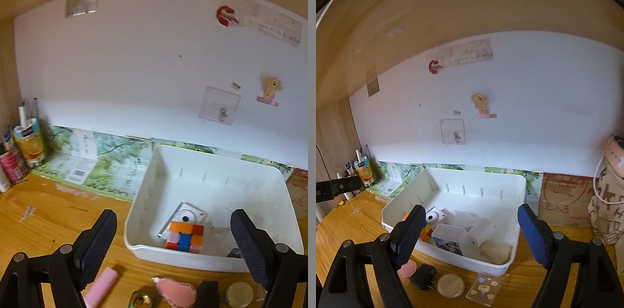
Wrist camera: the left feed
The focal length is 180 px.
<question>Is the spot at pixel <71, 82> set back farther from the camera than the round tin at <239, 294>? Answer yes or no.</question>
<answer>Yes.</answer>
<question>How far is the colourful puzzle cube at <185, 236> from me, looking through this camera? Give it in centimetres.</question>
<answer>Roughly 25.0 centimetres.</answer>
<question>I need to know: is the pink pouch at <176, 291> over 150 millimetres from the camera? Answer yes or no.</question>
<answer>Yes.</answer>
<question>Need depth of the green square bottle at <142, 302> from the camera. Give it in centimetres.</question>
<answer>19.3 centimetres or so.</answer>
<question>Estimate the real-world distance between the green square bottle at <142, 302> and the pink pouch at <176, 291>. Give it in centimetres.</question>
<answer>About 6.3 centimetres apart.</answer>
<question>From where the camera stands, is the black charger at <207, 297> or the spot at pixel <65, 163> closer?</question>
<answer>The black charger at <207, 297>, it seems.</answer>
